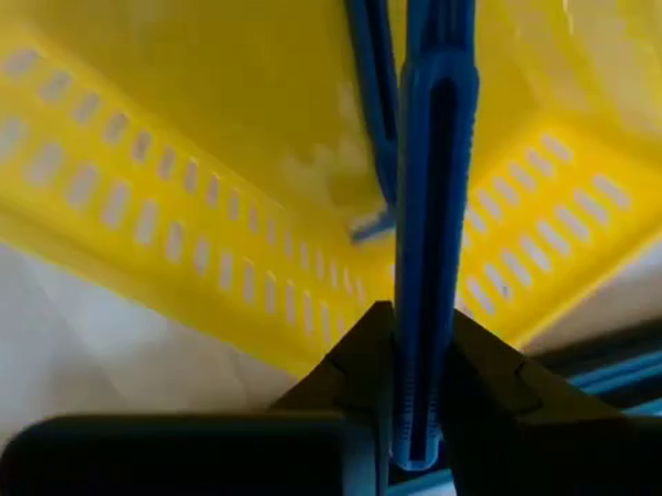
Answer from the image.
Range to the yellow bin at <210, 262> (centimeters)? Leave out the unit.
11.5

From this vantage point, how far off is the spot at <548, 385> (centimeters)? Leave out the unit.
6.3

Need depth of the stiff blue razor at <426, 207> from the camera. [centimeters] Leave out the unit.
6.7

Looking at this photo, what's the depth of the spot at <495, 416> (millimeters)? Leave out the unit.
63

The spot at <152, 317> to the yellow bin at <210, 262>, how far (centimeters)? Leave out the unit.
6.7

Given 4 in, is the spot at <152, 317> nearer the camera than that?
No

